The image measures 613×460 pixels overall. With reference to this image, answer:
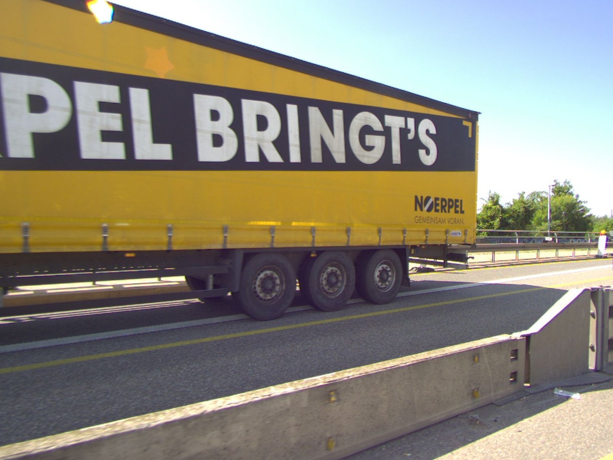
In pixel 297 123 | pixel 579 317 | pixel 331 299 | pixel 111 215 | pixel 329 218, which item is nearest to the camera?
pixel 579 317

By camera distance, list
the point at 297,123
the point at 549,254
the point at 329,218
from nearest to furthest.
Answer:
1. the point at 297,123
2. the point at 329,218
3. the point at 549,254

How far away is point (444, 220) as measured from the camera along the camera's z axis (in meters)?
8.78

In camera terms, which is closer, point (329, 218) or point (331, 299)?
point (329, 218)

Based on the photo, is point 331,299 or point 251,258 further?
point 331,299

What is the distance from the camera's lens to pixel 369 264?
770 cm

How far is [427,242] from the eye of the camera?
853 cm

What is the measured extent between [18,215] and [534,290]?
33.5 ft

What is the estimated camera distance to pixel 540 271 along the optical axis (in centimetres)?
1352

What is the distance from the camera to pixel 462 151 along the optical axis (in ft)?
30.0

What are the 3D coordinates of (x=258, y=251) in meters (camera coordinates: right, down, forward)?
(-0.79, 0.34, 6.55)

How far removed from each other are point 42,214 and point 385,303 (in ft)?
18.7

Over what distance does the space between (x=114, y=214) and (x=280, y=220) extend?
2414 mm

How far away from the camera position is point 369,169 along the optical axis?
24.4ft

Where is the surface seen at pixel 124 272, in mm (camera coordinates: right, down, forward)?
(-3297, 749, 7226)

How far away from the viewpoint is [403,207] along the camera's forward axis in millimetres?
7991

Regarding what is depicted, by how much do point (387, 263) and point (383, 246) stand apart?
0.57 meters

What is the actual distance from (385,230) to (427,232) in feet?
4.18

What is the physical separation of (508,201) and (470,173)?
21521 mm

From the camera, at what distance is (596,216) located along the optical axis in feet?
141

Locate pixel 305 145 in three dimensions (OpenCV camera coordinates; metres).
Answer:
(-0.03, -1.31, 6.49)

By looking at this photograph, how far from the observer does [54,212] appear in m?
4.46

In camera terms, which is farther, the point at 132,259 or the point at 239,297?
the point at 239,297
